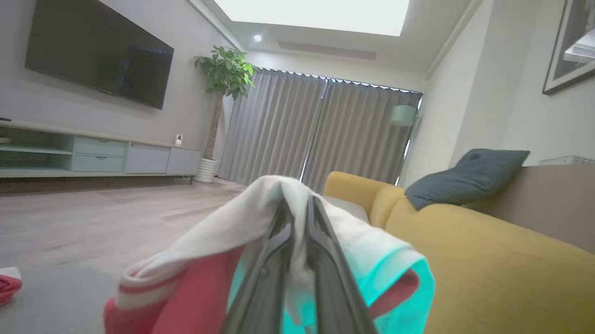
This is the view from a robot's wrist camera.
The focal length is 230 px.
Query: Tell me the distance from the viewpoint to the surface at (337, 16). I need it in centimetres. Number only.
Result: 256.8
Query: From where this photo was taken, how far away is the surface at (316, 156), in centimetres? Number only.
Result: 378.0
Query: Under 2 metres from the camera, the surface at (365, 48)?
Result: Nope
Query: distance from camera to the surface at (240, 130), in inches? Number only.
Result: 159.8
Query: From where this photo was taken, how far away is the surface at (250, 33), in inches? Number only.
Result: 137.1
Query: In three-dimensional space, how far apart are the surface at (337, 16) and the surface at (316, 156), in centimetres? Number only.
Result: 189.5
